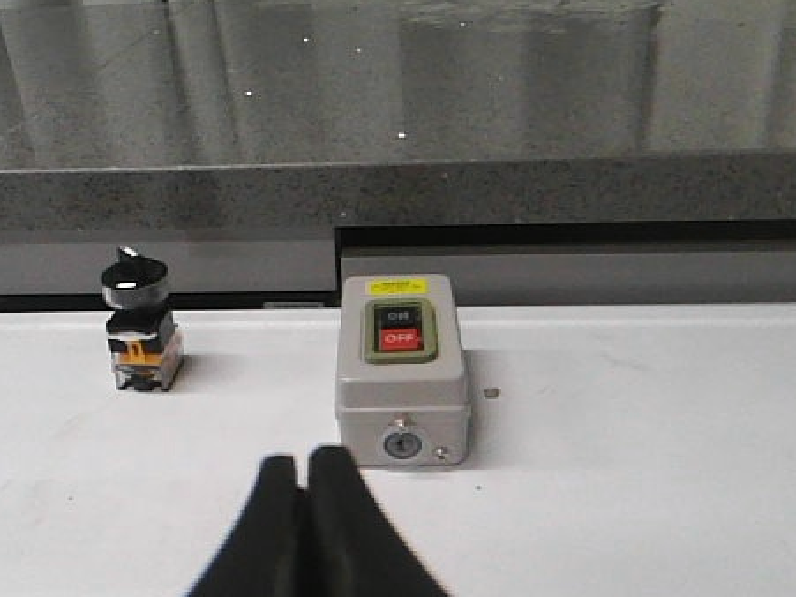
Prompt: Measure the width of the grey switch box from the image. [cm] Format: JSON
Response: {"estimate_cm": 5.5}

Prompt: the depth at the grey switch box in cm? Format: JSON
Response: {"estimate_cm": 38.0}

